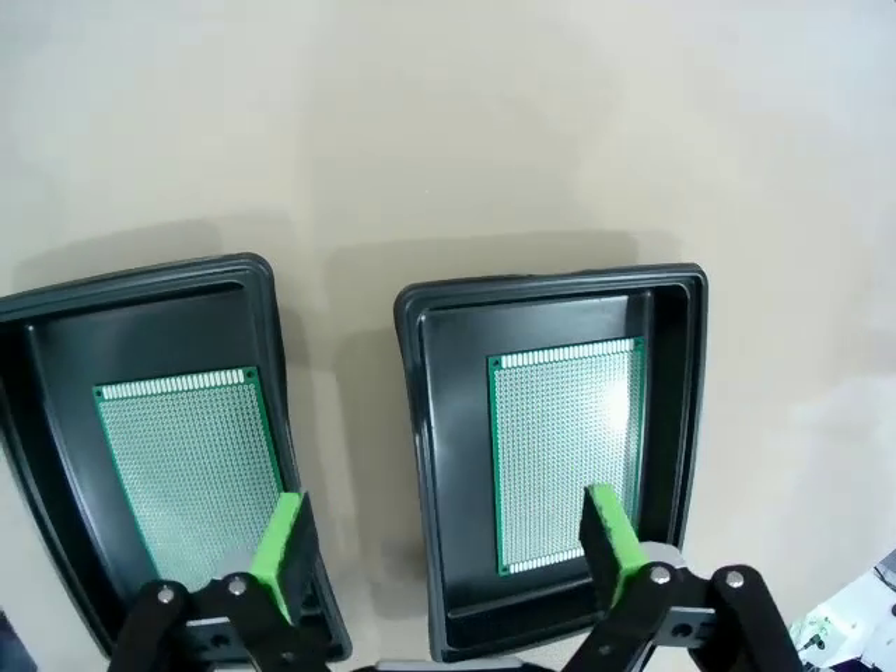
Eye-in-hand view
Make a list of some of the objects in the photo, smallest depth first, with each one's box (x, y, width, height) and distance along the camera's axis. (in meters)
- black plastic tray: [0, 253, 350, 406], 0.189 m
- green perforated circuit board: [94, 368, 189, 223], 0.200 m
- black plastic tray: [395, 265, 312, 397], 0.216 m
- green perforated circuit board: [487, 339, 158, 236], 0.238 m

